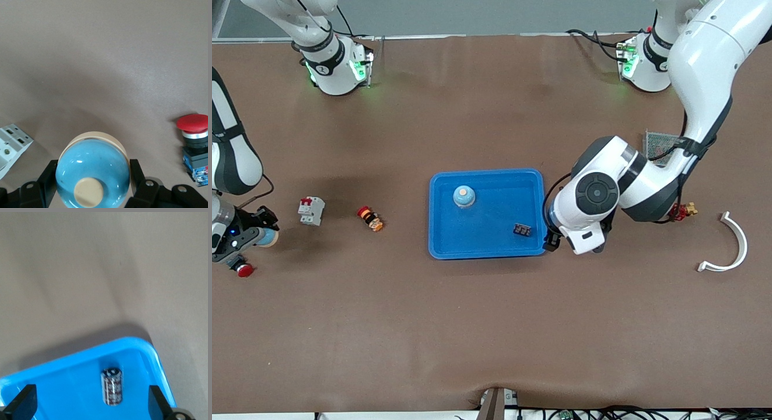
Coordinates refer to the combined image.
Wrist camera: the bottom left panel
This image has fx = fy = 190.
To fit around the dark capacitor at (111, 386), the fingers should spread 1.2 inches.
The actual length of the dark capacitor at (111, 386) is close to 2.1 inches.
